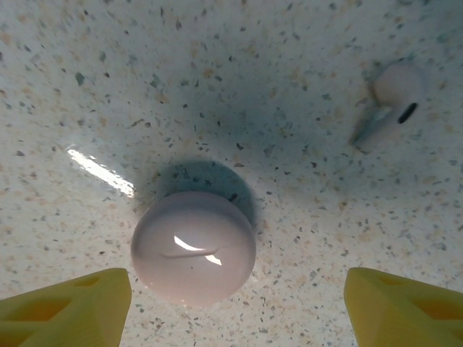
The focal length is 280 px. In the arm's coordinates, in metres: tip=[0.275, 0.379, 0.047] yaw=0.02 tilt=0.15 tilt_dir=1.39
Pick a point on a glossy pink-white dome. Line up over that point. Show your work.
Glossy pink-white dome: at (194, 256)
Where the gripper would land: (235, 256)
Error right in the image ≈ -0.015 m
Error up in the image ≈ 0.001 m
Image right, in the arm's axes = (cos(yaw), sin(yaw)) = (cos(0.02), sin(0.02)) = (1.000, 0.020)
Image up, in the arm's axes = (-sin(yaw), cos(yaw)) = (-0.020, 1.000)
Move = error right × image right + error up × image up = -0.015 × (1.000, 0.020) + 0.001 × (-0.020, 1.000) = (-0.015, 0.001) m
Goal = tip + move = (0.275, 0.379) + (-0.015, 0.001) = (0.260, 0.380) m
Length of the move = √((-0.015)² + 0.001²) = 0.015 m
Already lined up (within 0.02 m)? 0.015 < 0.02, so yes
